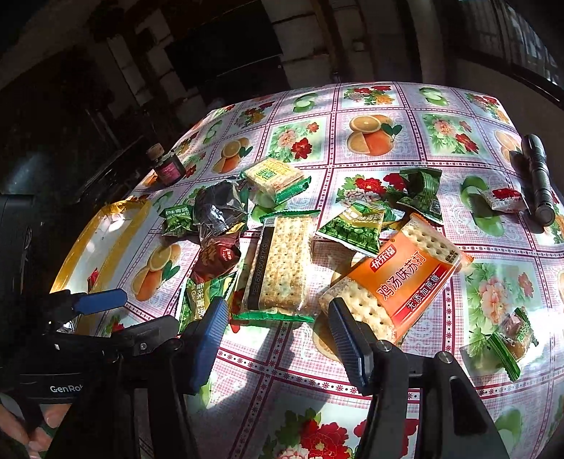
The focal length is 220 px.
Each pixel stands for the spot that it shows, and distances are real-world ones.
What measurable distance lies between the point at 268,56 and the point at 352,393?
2534mm

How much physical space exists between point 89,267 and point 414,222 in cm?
52.7

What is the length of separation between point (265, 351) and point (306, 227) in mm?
109

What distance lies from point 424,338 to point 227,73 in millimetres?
2726

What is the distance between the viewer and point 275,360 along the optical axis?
14.1 cm

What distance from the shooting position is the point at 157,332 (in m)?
0.120

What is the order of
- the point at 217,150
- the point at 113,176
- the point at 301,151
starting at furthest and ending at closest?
1. the point at 113,176
2. the point at 217,150
3. the point at 301,151

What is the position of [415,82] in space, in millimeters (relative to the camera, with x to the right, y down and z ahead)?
(1155, -1299, 1354)

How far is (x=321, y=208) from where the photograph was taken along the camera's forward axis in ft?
0.768

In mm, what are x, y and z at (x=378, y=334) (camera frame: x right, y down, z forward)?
(59, 63, 115)

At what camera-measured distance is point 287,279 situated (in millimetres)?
165

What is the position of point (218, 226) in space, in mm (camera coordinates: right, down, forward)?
(-69, -4, 233)

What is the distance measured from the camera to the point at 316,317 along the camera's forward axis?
15.6cm

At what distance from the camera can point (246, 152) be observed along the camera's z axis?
382 millimetres

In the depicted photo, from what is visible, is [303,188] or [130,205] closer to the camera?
[303,188]

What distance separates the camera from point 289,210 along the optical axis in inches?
9.68

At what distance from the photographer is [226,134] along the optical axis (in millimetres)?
459

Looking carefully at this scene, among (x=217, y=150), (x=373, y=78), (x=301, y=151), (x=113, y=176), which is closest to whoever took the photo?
(x=301, y=151)

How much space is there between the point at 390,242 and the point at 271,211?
0.458 feet

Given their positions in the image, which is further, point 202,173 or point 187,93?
point 187,93

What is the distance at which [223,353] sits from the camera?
0.505 ft

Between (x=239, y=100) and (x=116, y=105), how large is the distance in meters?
2.056

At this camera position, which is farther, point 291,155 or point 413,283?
point 291,155
